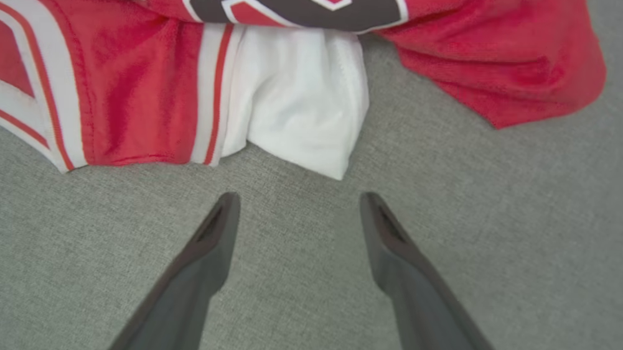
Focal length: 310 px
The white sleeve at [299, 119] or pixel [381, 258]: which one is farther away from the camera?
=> the white sleeve at [299, 119]
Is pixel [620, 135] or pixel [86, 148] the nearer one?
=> pixel [86, 148]
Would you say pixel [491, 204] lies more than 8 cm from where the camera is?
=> yep
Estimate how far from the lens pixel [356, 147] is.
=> approximately 16.2 cm
